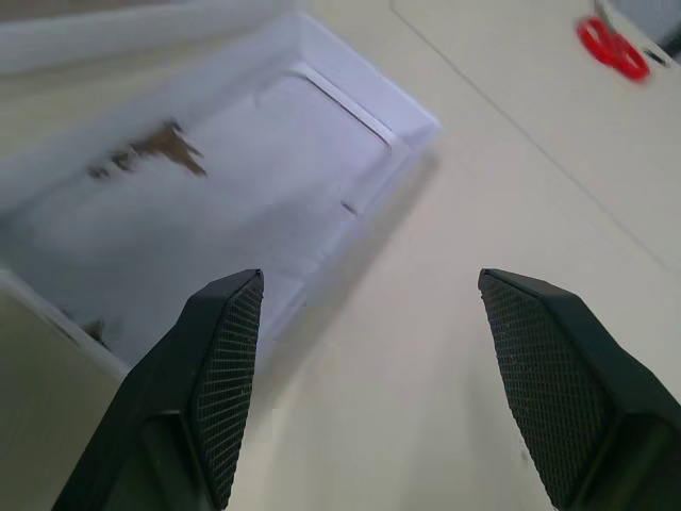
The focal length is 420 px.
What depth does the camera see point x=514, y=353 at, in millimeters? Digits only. 85
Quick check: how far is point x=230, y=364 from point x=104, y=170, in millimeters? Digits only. 131
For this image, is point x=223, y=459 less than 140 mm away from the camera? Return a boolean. True
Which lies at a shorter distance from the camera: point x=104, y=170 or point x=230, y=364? point x=230, y=364
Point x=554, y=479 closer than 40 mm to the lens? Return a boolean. False
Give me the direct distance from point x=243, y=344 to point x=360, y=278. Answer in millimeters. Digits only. 117
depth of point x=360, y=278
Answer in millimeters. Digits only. 196
